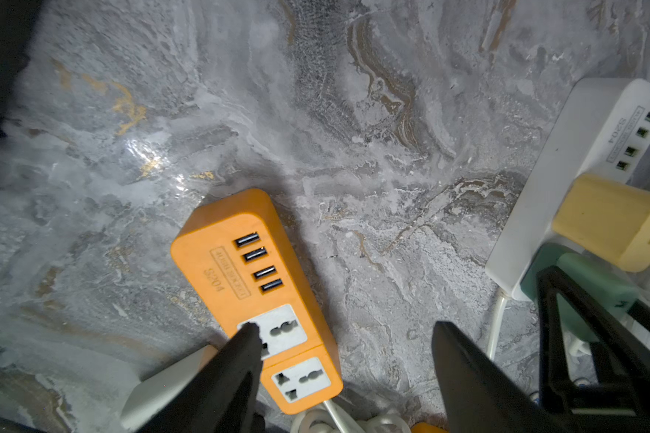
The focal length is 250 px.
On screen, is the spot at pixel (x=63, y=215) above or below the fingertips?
The spot at pixel (x=63, y=215) appears above the fingertips in the photo.
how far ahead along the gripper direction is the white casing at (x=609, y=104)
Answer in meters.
0.104 m.
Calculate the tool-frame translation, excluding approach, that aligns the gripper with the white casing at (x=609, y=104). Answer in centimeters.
It's 16.6 cm to the right and 6.7 cm up in the gripper's frame.
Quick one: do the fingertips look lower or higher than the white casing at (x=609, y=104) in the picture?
In the picture, the fingertips appear lower than the white casing at (x=609, y=104).
